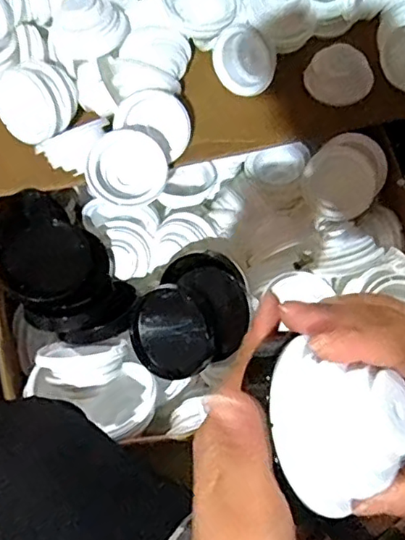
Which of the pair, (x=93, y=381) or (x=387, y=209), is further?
(x=387, y=209)

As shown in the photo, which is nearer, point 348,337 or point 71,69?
point 348,337

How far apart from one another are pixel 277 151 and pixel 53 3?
1.009 feet

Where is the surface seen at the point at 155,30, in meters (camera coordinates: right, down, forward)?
(-0.053, -0.274, 0.637)

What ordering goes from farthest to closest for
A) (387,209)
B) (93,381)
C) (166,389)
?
(387,209) → (166,389) → (93,381)

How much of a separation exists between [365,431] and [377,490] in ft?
0.089

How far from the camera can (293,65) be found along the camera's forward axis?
71.8 centimetres

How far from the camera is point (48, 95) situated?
60.7 cm

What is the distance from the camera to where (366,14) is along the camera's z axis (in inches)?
26.23

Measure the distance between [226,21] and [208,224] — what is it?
248mm

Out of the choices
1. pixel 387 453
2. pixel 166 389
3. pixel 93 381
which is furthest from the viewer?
pixel 166 389

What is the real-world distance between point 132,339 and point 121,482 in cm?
13.3

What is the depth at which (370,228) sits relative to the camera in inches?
25.86

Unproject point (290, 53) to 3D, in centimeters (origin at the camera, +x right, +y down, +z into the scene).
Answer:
(11.4, -28.0, 70.9)

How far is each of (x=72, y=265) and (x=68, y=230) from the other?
3.7cm

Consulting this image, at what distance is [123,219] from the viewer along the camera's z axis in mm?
674

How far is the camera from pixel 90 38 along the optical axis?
607 millimetres

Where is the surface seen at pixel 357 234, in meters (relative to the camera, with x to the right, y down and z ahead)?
(0.173, -0.039, 0.618)

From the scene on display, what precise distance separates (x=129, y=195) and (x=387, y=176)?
30.0 centimetres

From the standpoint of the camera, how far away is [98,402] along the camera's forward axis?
0.576 m

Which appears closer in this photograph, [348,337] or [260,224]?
[348,337]

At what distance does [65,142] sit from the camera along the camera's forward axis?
612 mm

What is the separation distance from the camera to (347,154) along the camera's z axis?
61.4cm
